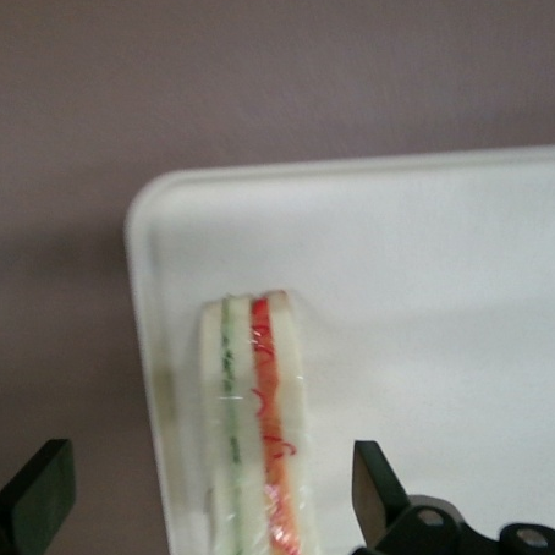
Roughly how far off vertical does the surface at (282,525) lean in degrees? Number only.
53

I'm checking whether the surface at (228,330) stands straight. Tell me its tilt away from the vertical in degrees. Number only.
29

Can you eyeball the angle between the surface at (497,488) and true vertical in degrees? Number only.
89

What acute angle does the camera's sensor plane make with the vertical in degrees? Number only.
77

